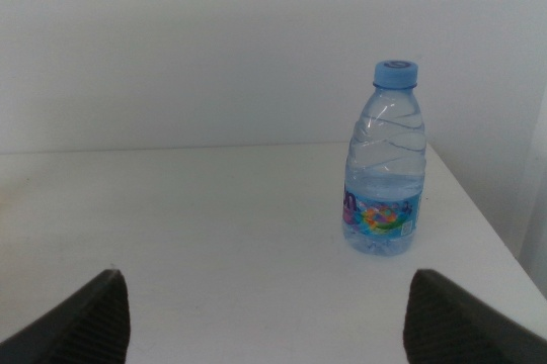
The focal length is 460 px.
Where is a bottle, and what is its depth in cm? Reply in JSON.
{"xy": [386, 158], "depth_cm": 36.2}
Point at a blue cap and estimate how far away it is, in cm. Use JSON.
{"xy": [395, 74], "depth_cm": 33.2}
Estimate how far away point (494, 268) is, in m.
0.395
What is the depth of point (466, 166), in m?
0.651
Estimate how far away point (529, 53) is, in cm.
57.0
